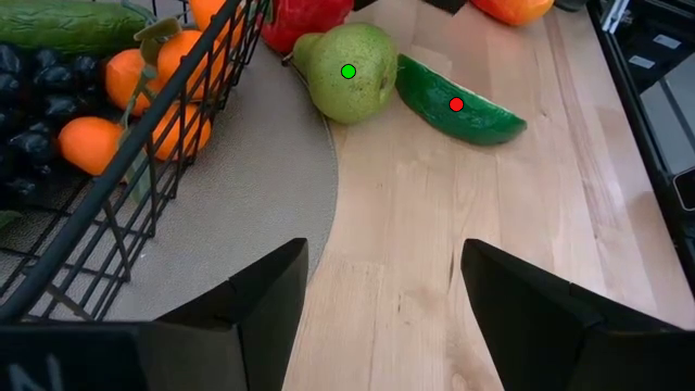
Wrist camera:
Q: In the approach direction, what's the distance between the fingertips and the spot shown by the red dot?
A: 229 mm along the approach axis.
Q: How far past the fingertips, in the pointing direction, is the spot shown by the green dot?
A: About 178 mm along the axis.
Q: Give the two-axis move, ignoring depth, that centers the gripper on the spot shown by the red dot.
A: About 84 mm right and 29 mm up.
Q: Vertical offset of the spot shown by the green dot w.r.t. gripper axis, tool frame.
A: Approximately 56 mm up.
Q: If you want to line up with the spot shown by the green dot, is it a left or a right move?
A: Going by the photo, left.
